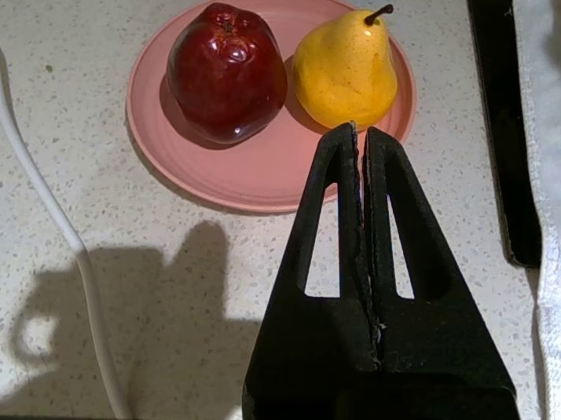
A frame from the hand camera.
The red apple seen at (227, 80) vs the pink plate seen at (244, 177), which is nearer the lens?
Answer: red apple
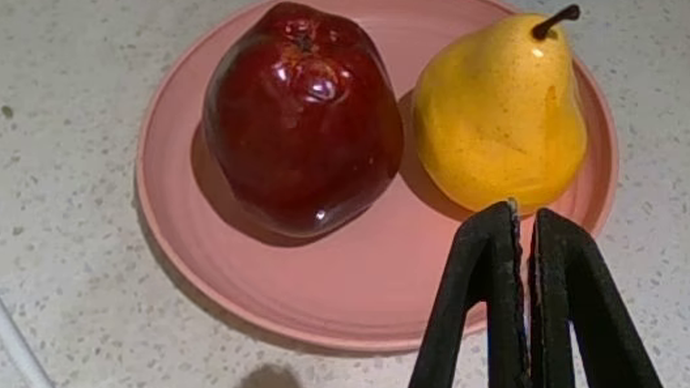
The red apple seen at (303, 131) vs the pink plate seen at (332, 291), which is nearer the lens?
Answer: red apple
